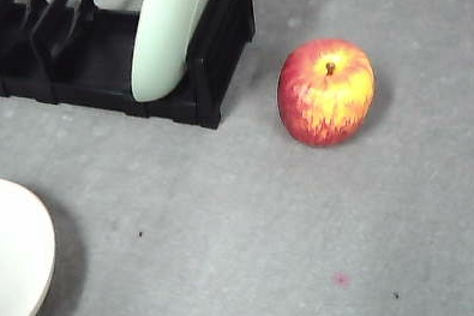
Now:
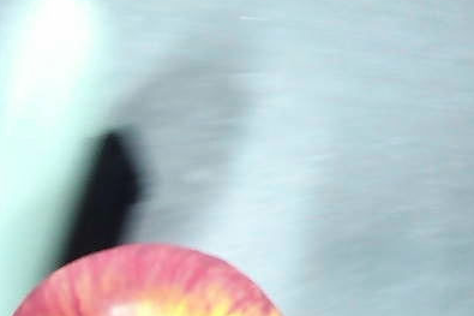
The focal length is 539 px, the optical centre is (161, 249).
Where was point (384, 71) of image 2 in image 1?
out of view
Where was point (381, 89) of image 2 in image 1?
out of view
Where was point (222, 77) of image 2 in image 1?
out of view
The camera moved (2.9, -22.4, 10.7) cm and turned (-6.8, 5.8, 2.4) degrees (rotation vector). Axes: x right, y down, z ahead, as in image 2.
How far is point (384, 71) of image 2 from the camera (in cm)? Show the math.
Match in image 1: out of view, so can't triangulate
Depth by eye ≈ 38.6 cm
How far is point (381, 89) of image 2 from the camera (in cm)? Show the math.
Match in image 1: out of view, so can't triangulate
Depth by eye ≈ 38.2 cm
